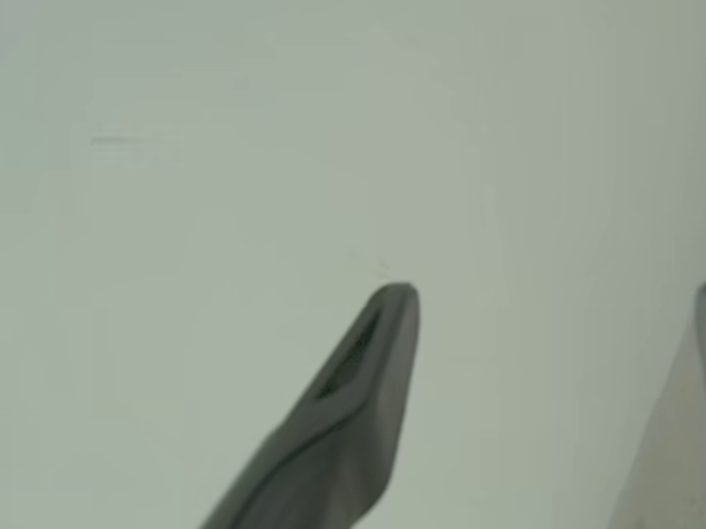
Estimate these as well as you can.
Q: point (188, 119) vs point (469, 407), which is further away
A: point (469, 407)
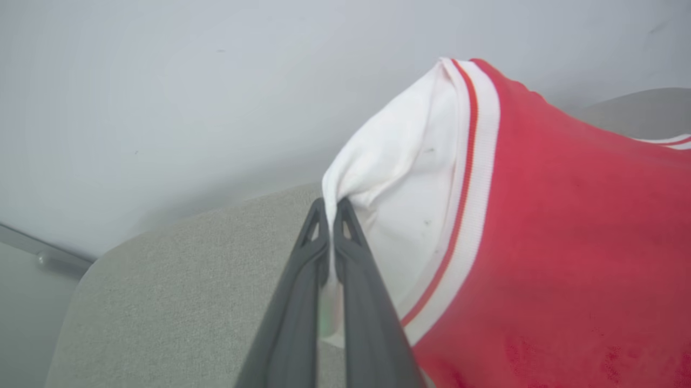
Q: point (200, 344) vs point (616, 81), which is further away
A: point (616, 81)
